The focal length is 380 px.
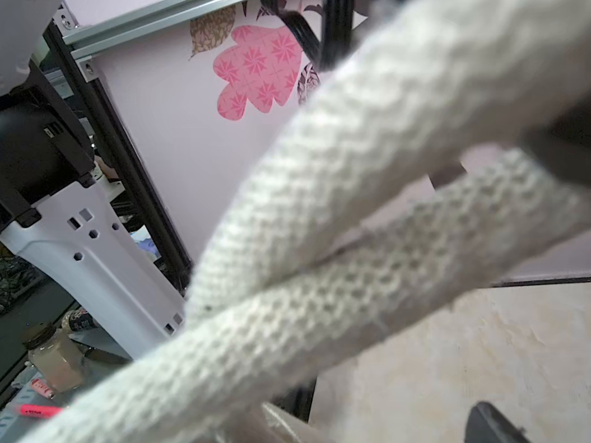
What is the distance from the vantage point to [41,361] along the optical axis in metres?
0.59

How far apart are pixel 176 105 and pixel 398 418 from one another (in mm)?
496

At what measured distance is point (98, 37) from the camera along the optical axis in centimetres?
52.8

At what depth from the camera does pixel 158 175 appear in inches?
25.68

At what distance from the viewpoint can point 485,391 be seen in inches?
16.20

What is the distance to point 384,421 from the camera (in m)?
0.42

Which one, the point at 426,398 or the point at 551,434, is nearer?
the point at 551,434

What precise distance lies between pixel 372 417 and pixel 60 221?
0.36 m

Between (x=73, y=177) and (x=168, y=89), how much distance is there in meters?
0.33

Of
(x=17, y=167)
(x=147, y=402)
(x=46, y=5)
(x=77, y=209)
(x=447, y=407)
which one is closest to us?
(x=147, y=402)

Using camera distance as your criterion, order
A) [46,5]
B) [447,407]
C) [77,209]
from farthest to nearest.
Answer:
[447,407]
[77,209]
[46,5]

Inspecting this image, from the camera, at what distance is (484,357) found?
0.44 meters

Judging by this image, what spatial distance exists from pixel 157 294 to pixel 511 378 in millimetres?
384

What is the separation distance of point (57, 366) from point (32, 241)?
0.44 m

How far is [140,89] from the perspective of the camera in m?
0.58

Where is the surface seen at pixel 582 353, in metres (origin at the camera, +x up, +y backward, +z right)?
(-0.140, -0.409, 0.326)

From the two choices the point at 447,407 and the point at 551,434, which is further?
the point at 447,407

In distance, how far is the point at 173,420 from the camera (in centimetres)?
5.3

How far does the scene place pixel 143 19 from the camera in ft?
1.64

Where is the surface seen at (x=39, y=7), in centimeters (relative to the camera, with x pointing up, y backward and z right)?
(8.6, -16.7, -10.9)

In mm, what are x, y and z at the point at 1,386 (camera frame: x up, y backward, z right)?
(-258, -672, -489)

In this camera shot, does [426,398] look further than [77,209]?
Yes

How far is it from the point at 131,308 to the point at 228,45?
0.36 meters
